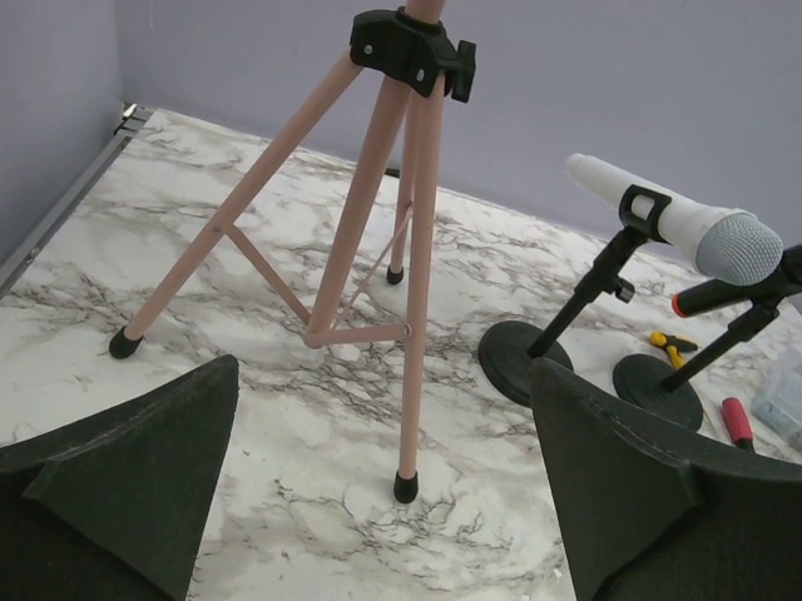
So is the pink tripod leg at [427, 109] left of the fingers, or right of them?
right
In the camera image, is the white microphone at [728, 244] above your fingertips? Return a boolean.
true
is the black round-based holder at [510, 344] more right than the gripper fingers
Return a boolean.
true
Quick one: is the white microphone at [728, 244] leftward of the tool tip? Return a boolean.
false
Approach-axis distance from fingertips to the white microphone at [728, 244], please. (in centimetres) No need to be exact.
15 cm
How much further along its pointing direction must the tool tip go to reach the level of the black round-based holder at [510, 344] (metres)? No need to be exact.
0.23 m
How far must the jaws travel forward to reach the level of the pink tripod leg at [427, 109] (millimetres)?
169 mm
